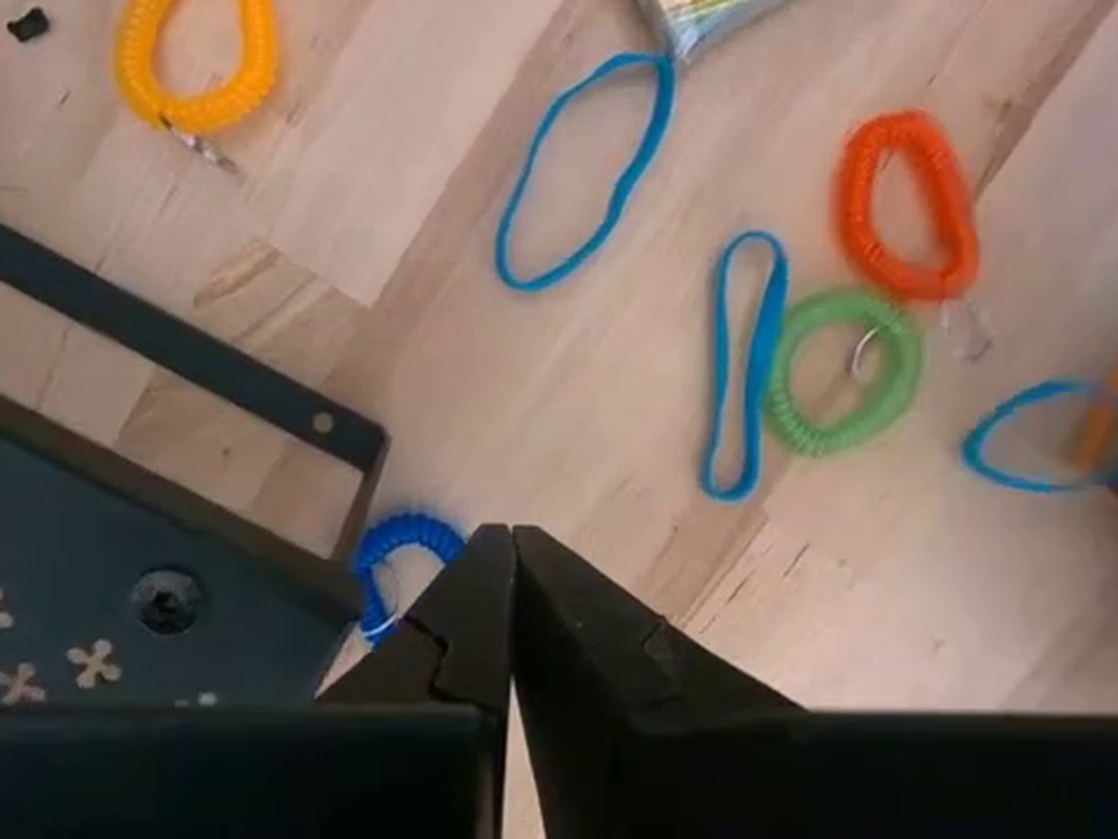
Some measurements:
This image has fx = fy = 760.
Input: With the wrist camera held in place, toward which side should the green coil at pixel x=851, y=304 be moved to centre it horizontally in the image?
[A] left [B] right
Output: [A]
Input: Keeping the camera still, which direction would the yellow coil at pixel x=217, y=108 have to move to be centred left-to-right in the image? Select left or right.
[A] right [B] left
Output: [A]
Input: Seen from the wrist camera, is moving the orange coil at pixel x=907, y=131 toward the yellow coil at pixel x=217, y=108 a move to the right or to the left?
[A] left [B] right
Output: [A]
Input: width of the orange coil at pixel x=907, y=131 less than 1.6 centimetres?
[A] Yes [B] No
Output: [B]
